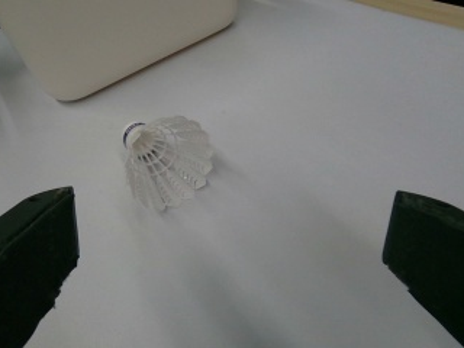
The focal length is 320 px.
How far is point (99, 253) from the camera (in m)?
0.209
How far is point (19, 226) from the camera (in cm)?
6.9
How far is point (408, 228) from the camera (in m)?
0.075
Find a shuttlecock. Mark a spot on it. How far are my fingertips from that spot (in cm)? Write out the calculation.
Where the fingertips would meet: pixel (222, 198), depth ≈ 11.2 cm
Shuttlecock: pixel (167, 160), depth ≈ 24.7 cm
Forward = object depth - fingertip depth = 24.7 - 11.2 = 13.5 cm
Right of the fingertips ≈ -3.2 cm
Down from the fingertips ≈ -2.0 cm
Total distance = sqrt(forward^2 + right^2 + down^2) = sqrt(13.5^2 + (-3.2)^2 + (-2.0)^2) = 14.0 cm
